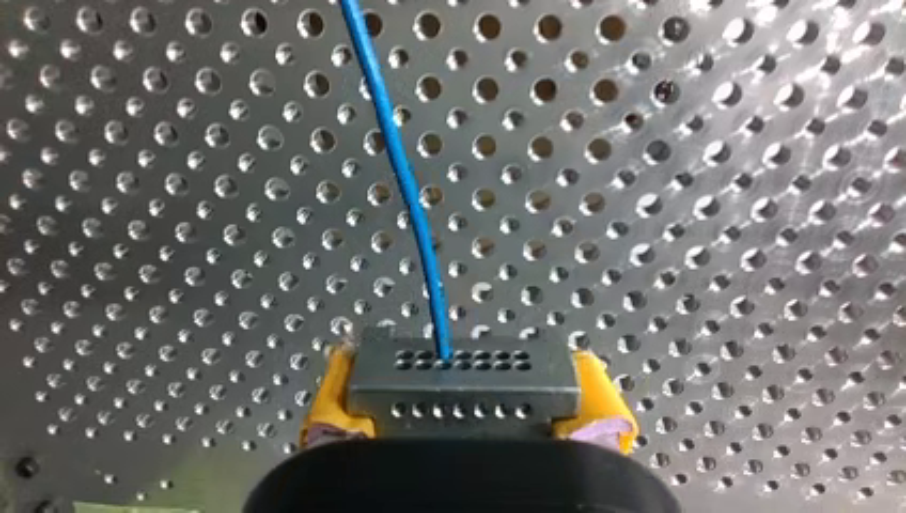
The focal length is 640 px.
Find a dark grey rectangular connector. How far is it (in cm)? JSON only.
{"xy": [494, 392], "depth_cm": 11.2}
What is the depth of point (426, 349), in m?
0.12
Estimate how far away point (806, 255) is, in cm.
24.2
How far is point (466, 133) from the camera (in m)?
0.23
